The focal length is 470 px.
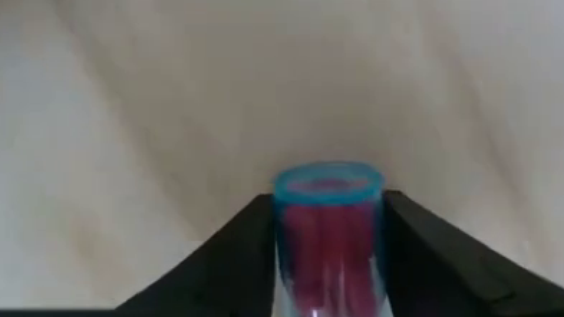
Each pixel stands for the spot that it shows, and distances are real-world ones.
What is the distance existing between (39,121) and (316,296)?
7.2 centimetres

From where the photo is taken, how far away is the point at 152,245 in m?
0.11

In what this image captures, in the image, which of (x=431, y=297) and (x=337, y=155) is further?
(x=337, y=155)

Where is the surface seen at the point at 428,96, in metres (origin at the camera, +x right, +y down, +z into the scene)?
(0.032, -0.014, 0.103)

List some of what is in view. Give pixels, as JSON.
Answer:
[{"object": "clear blue-tinted vial", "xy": [329, 231]}]

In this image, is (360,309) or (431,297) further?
(360,309)

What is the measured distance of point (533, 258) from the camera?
0.12 m

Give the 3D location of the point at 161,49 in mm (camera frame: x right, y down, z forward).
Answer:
(-26, -23, 100)

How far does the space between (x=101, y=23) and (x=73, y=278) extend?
6.3cm

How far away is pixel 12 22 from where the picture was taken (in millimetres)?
98

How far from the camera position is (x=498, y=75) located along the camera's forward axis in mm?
102

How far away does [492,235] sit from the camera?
114mm

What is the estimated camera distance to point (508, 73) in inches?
4.00

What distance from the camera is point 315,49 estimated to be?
100mm

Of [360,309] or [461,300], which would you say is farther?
[360,309]

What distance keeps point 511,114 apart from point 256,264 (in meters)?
0.07

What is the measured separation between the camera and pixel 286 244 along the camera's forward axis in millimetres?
98

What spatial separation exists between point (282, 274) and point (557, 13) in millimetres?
81
